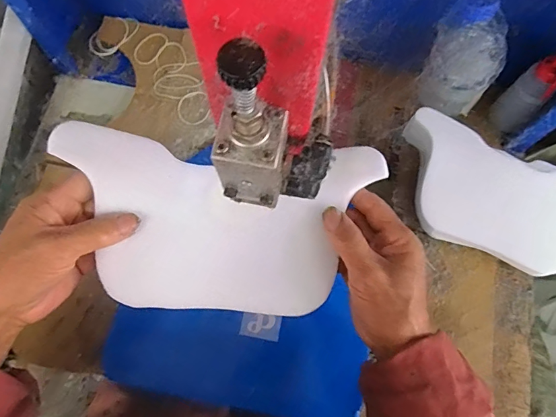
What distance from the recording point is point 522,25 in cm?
47.9

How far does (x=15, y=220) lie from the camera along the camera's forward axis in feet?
0.948

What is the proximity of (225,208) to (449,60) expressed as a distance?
33.0cm

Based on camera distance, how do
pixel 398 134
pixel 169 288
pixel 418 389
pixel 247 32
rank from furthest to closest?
pixel 398 134 → pixel 169 288 → pixel 418 389 → pixel 247 32

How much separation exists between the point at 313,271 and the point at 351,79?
35.6 centimetres

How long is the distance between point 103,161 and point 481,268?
17.85 inches

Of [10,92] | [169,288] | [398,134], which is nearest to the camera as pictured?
[169,288]

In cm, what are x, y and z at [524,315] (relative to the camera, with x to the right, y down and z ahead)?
(30.6, 13.4, 50.2)

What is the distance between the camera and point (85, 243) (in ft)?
0.965

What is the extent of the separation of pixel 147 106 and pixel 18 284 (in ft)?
1.130

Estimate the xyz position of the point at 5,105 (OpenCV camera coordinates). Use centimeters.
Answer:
(-32.0, -12.0, 47.3)

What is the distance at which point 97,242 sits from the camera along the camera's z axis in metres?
0.300

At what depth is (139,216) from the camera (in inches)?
12.72

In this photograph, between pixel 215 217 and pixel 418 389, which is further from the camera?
pixel 215 217

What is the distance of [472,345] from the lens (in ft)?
1.575

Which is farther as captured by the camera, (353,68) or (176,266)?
(353,68)

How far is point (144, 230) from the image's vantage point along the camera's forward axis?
325 millimetres

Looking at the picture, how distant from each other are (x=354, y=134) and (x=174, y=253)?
1.088 ft

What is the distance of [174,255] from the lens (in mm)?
325

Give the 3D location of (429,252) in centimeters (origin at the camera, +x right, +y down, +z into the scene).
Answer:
(19.2, 5.6, 51.2)

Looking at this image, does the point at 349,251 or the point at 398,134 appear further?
the point at 398,134

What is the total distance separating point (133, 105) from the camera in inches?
22.20

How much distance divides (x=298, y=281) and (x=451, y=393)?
13.3cm
